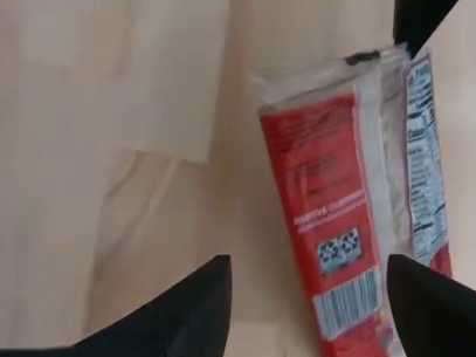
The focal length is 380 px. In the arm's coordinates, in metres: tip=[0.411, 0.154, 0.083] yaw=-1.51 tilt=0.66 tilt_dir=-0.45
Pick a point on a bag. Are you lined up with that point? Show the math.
Bag: at (357, 213)
Spot straight below the gripper: (232, 274)
Offset right in the image ≈ 0.048 m
Offset up in the image ≈ 0.027 m
Image right, in the arm's axes = (cos(yaw), sin(yaw)) = (cos(-1.51), sin(-1.51)) = (0.061, -0.998)
Image up, in the arm's axes = (-sin(yaw), cos(yaw)) = (0.998, 0.061)
Move = offset right × image right + offset up × image up = 0.048 × (0.061, -0.998) + 0.027 × (0.998, 0.061) = (0.030, -0.046) m
Target = tip + move = (0.411, 0.154) + (0.030, -0.046) = (0.441, 0.108) m
Distance to move = √(0.030² + (-0.046)²) = 0.055 m
Lined up (within 0.02 m)? 0.055 ≥ 0.02, so no
